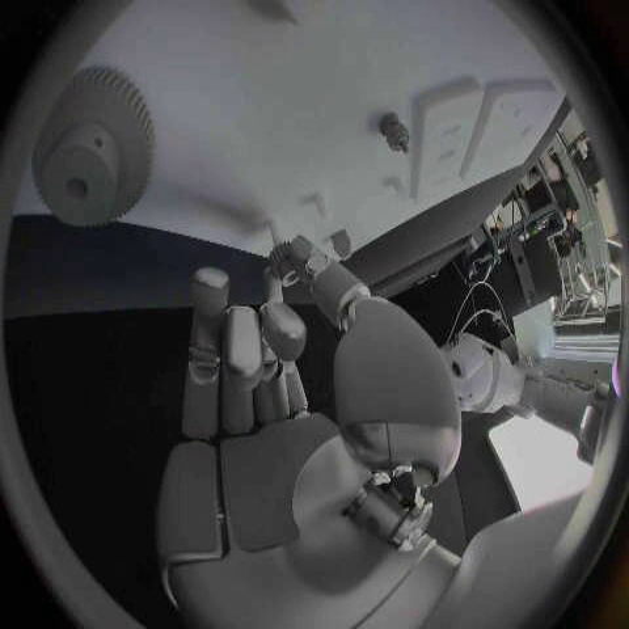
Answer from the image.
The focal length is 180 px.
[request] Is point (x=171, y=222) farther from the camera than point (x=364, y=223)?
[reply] No.
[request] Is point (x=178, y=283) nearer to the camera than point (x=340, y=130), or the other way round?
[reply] Point (x=340, y=130).
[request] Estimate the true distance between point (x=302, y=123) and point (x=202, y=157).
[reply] 51 millimeters.
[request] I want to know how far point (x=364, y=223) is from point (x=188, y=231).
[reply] 179 millimeters.
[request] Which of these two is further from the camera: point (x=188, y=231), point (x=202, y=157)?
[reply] Point (x=188, y=231).
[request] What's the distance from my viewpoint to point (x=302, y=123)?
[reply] 70 millimeters.
